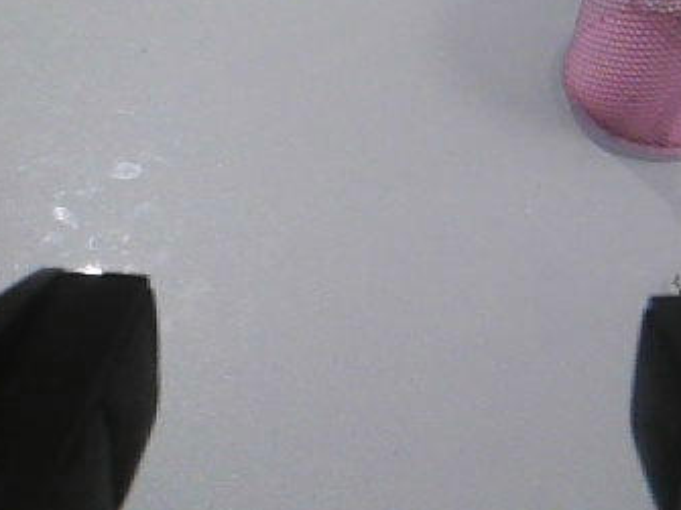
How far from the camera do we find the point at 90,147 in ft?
1.355

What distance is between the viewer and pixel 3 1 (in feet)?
1.494

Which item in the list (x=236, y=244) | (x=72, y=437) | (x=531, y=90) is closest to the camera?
(x=72, y=437)

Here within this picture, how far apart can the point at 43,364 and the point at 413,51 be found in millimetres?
358

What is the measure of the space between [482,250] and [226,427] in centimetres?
11.4

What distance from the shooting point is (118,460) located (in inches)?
4.08

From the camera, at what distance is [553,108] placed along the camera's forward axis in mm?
418

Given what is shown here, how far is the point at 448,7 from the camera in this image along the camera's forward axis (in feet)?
1.474

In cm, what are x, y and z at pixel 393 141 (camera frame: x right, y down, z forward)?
(2.2, -4.7, 41.2)

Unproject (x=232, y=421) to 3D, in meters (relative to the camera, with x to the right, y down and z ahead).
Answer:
(-0.036, 0.056, 0.354)

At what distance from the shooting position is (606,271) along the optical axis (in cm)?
37.9

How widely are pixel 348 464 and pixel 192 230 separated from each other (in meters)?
0.109

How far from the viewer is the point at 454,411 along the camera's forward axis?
0.353 m

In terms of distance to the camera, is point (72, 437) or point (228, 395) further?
point (228, 395)

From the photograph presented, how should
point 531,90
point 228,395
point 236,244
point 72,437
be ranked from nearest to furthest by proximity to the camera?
point 72,437, point 228,395, point 236,244, point 531,90

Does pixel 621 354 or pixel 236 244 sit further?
pixel 236 244

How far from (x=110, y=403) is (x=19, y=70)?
0.369 meters

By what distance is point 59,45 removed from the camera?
441mm

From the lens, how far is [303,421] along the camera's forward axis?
35.4 centimetres

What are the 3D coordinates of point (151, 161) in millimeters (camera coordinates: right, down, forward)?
(-76, -38, 409)

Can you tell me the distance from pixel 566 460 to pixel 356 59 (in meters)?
0.192

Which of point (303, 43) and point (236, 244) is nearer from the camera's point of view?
point (236, 244)

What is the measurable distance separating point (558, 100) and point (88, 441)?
0.358 meters
